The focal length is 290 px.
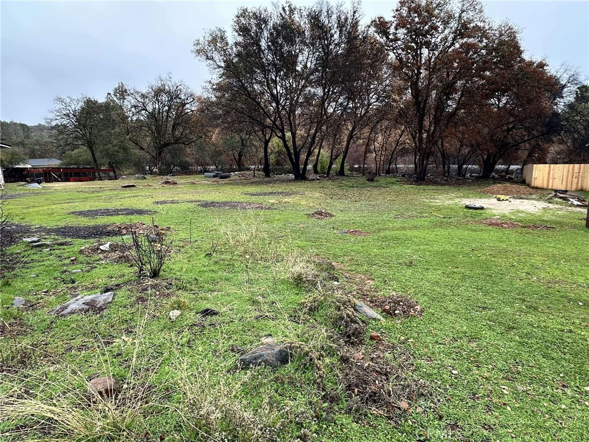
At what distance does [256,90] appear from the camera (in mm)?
17922

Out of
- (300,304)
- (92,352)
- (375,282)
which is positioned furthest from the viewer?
(375,282)

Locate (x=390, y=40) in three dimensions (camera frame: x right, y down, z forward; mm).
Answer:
(5599, -10479, 16969)

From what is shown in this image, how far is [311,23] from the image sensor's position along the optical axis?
53.8 ft

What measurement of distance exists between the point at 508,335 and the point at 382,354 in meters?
1.13

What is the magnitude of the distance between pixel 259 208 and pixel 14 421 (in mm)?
7592

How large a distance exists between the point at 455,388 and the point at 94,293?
10.5 ft

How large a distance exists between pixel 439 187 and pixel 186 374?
17.2m

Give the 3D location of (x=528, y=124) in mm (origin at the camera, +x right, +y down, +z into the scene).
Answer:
(14801, -6099, 18484)

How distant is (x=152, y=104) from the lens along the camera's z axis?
28.2m

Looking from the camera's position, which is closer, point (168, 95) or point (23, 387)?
point (23, 387)

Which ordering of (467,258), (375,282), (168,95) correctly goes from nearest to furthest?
(375,282), (467,258), (168,95)

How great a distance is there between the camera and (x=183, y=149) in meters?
33.3

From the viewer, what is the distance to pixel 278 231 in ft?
19.1

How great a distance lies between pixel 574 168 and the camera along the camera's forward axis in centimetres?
1364

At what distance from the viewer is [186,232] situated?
570 centimetres

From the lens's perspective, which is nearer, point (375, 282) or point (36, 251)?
point (375, 282)

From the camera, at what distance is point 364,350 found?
2.12 m

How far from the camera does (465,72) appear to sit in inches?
622

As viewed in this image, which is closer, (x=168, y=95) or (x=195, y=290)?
(x=195, y=290)

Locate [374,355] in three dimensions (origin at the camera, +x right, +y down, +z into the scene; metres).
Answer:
(0.57, 0.96, 2.07)

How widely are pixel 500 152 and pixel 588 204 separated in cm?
1799

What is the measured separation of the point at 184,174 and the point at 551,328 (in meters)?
34.8
